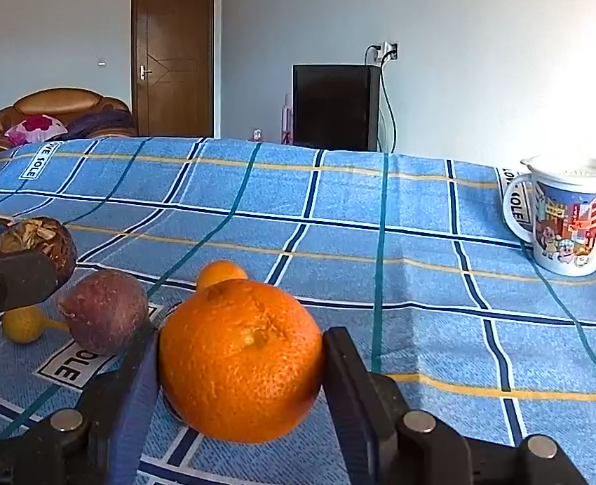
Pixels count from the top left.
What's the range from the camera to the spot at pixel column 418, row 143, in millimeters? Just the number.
1652
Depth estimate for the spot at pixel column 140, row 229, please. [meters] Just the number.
0.399
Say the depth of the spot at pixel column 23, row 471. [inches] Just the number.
2.2
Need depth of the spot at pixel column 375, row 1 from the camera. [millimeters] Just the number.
1736
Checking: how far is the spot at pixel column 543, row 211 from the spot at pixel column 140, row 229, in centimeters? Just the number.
38.4
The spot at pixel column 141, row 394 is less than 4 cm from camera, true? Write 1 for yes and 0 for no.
0
